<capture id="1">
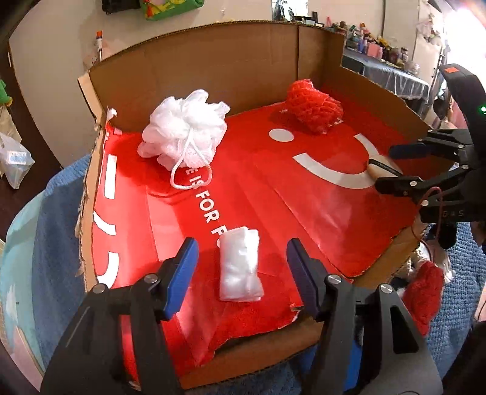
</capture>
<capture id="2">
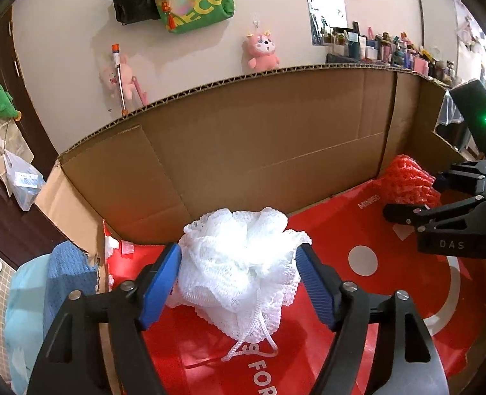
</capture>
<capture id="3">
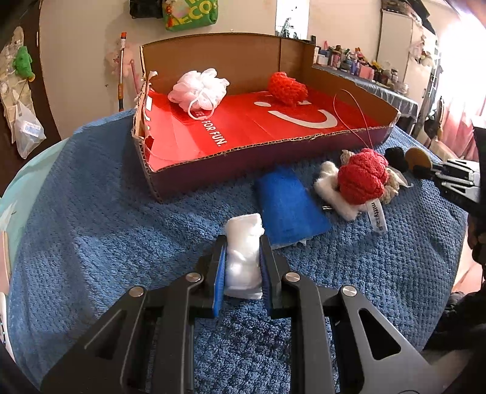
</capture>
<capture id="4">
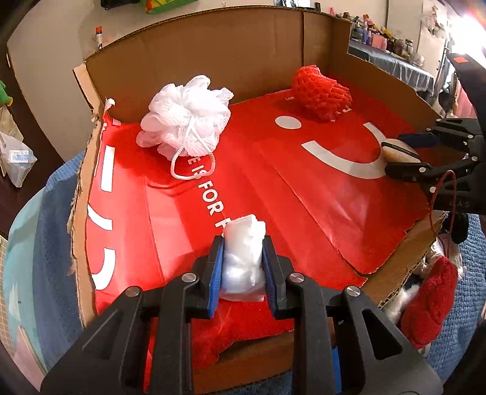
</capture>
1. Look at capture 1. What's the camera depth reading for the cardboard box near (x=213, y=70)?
around 19.5 cm
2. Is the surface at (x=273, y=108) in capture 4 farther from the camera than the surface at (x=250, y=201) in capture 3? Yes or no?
yes
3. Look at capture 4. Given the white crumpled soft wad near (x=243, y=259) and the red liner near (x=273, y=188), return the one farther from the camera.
the red liner
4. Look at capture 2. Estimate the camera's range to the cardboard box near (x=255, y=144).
around 12.6 cm
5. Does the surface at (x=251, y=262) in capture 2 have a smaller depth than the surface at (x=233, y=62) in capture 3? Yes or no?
yes
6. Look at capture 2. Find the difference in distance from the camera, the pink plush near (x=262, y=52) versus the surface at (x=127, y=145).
around 67.1 cm
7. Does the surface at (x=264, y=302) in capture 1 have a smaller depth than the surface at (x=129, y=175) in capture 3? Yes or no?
yes
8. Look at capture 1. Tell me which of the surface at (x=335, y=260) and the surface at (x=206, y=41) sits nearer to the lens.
the surface at (x=335, y=260)
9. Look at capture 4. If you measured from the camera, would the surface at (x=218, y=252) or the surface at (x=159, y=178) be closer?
the surface at (x=218, y=252)
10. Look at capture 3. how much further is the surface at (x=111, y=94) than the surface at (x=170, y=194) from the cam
around 76.1 cm
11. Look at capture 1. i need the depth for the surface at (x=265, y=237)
around 14.3 cm
